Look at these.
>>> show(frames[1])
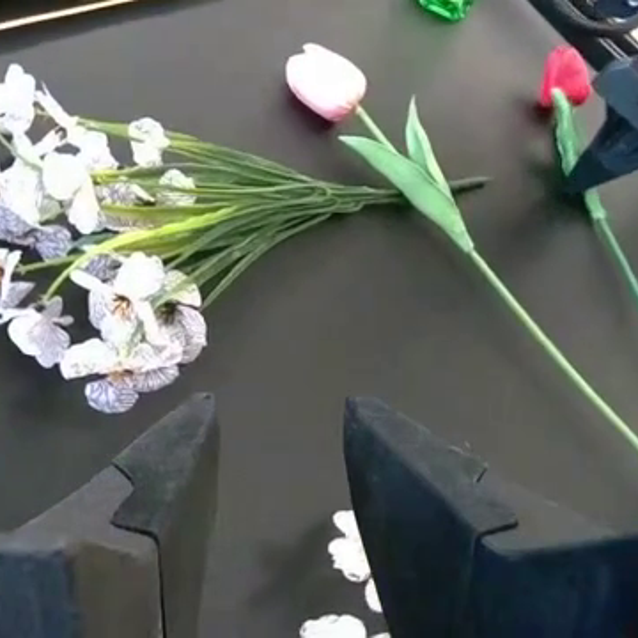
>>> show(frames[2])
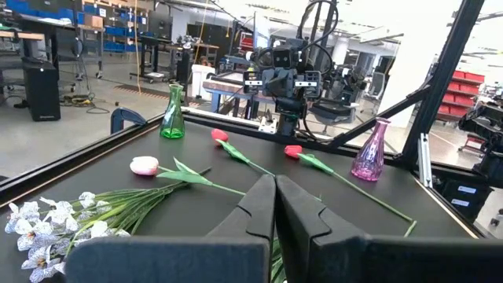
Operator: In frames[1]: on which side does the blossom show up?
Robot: Left.
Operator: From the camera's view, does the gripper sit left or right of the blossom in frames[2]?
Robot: Right.
